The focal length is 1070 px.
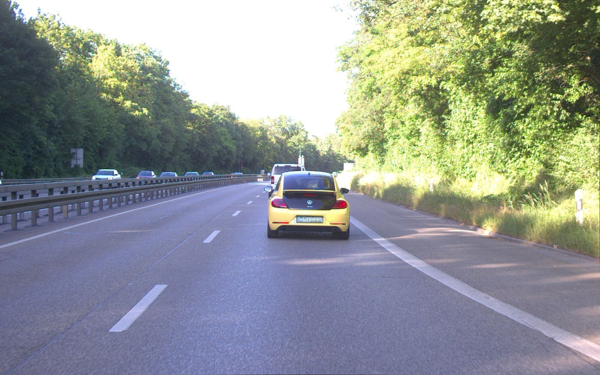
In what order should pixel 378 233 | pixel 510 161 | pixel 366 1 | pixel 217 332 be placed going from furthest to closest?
pixel 510 161 > pixel 366 1 > pixel 378 233 > pixel 217 332

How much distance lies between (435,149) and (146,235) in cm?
4295

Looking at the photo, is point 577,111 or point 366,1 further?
point 577,111

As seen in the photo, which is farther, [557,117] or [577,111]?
[577,111]

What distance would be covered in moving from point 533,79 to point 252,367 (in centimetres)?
2802

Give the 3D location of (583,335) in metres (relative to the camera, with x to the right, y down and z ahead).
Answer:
(2.70, 1.42, 10.13)

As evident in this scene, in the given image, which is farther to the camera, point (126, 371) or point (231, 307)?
point (231, 307)

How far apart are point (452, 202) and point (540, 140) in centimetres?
459

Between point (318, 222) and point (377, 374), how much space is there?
13747 millimetres

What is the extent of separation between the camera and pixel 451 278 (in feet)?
49.8

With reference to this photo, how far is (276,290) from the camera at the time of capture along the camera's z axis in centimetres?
1336

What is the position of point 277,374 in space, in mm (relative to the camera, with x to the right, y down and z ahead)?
(-154, 1395, 7897)

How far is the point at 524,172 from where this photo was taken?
38.6 meters

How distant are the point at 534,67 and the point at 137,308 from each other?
978 inches

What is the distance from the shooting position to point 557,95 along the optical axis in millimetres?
32875

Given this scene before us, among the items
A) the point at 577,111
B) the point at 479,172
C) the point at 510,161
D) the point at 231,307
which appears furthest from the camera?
the point at 479,172

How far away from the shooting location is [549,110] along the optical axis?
3298 centimetres

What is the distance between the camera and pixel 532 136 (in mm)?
38223

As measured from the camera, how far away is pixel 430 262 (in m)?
17.6

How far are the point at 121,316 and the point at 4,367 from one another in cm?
279

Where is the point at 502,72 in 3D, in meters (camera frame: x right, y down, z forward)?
(7.10, -3.81, 37.13)

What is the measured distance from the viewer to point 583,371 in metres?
8.22

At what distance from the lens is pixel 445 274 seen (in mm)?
15716
